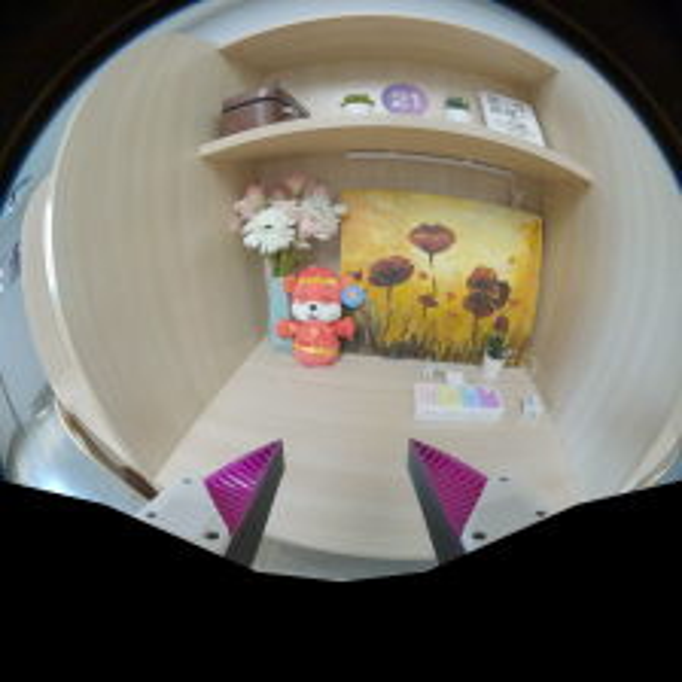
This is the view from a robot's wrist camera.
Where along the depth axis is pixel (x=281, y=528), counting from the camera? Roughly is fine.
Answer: Around 30cm.
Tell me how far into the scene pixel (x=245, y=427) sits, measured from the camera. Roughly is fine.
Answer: Around 47cm.
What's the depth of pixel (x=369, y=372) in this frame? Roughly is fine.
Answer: Around 61cm.
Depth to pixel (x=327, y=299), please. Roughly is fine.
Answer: Around 58cm.
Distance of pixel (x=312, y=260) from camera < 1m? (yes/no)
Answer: Yes.
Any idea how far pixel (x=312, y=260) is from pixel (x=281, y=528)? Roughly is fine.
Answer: Around 60cm.
